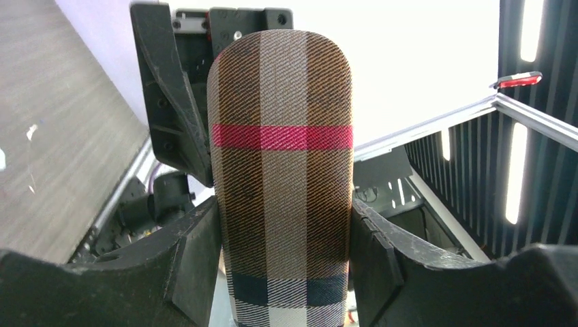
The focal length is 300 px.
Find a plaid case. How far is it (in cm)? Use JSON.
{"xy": [279, 91], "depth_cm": 11.9}
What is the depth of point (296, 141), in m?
0.12
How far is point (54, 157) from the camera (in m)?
0.45
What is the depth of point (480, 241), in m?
3.35
